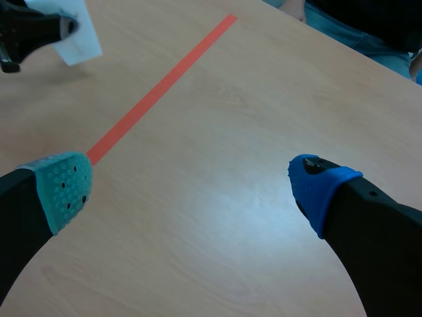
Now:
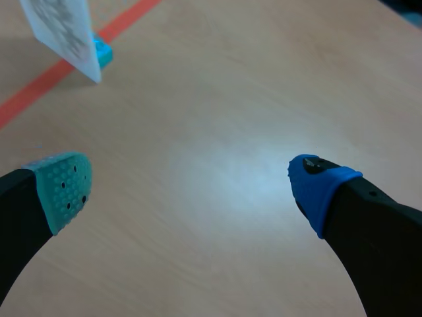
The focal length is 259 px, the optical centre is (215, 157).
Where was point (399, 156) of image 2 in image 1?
[398, 184]
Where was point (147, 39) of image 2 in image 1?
[177, 104]
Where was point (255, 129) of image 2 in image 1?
[273, 171]
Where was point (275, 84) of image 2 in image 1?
[285, 131]
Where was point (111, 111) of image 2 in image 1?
[154, 166]
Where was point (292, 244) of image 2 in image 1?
[317, 269]
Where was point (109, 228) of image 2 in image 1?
[163, 266]
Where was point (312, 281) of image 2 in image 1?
[339, 302]
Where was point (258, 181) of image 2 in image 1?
[281, 216]
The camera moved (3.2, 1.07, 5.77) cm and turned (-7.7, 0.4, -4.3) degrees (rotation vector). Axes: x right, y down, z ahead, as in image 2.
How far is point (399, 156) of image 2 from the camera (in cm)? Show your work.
In image 1: (398, 184)
Lens distortion: small
Corrected for the turn = (398, 184) rotated by (7.7, -0.4, 4.3) degrees = (393, 162)
Parallax in x = 393 - 399 = -6 px, too small to triangulate
Depth: about 34.9 cm
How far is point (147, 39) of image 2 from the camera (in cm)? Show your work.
In image 1: (177, 104)
Lens distortion: small
Corrected for the turn = (177, 104) rotated by (7.7, -0.4, 4.3) degrees = (179, 64)
Parallax in x = 179 - 147 = 32 px
Pixels from centre = 179 - 215 = -36 px
Depth = (focal length * move right - pixels from centre * move ahead) / parallax = (259 * 3.2 - (-36) * 5.77) / 32 = (828.8 - (-207.72)) / 32 = 1036.52 / 32 = 32.4 cm
